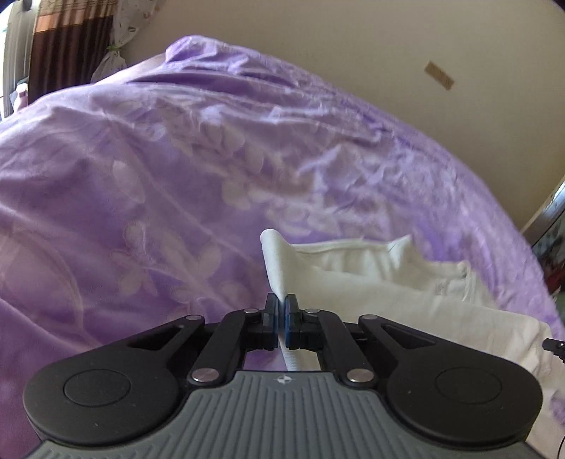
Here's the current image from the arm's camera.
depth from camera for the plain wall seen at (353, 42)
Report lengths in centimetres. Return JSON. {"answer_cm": 127.4}
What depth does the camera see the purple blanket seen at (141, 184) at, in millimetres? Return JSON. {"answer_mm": 184}
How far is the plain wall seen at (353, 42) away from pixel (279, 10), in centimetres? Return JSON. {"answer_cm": 49.7}
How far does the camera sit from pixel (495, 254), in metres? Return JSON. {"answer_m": 0.496}
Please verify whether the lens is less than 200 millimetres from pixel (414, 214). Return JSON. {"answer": false}
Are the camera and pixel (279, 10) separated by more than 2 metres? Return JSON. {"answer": false}
